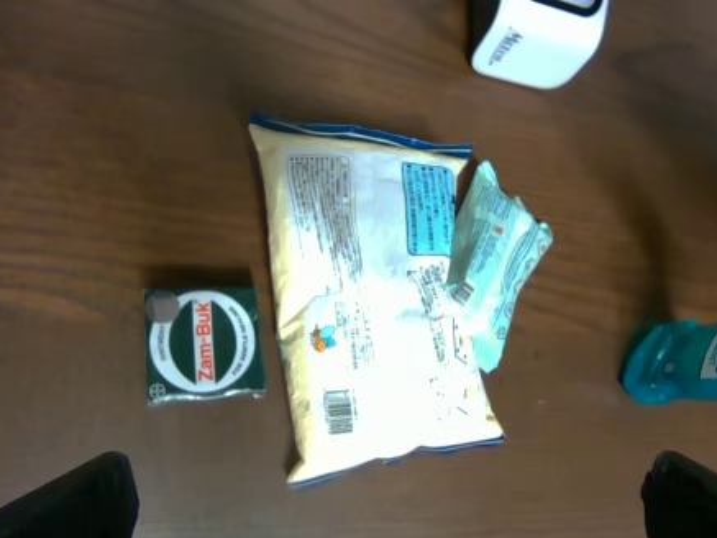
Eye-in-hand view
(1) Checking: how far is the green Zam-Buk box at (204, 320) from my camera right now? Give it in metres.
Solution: Estimated at 0.294 metres.
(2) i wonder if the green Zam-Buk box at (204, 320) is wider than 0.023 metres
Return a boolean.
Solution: True
